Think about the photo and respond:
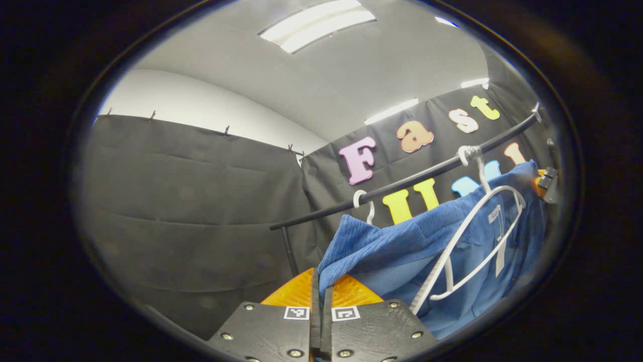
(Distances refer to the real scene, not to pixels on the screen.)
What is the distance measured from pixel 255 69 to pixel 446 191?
95.96 inches

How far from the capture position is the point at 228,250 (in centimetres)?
62.4

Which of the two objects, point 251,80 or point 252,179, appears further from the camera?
point 251,80

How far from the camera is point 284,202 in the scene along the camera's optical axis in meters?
1.04

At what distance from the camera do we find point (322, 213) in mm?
325

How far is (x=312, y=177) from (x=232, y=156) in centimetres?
63.0

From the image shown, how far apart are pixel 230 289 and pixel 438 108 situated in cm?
175.3

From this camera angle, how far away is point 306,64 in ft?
4.99

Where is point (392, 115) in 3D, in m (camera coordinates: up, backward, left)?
(0.578, -1.027, -0.548)

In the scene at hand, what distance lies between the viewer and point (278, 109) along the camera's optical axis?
7.240 ft

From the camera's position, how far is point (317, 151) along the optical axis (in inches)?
52.83

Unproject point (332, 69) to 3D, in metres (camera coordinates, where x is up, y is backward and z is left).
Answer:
(1.728, -1.635, -0.172)

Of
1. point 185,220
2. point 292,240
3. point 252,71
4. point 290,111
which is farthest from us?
point 290,111

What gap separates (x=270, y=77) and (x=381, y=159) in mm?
1900

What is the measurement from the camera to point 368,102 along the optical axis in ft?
7.48

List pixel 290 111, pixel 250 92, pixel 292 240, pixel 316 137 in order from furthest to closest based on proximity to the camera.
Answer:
pixel 316 137, pixel 290 111, pixel 250 92, pixel 292 240

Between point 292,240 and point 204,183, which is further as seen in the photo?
point 292,240

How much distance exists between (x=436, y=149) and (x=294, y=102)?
6.959 feet

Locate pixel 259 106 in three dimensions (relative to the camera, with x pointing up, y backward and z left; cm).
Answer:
(122.9, -192.2, 85.6)

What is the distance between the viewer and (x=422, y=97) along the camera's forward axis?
1976 mm

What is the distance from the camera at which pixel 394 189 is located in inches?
9.71

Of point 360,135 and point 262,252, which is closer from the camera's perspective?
point 262,252

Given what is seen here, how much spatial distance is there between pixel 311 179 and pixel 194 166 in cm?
84.6
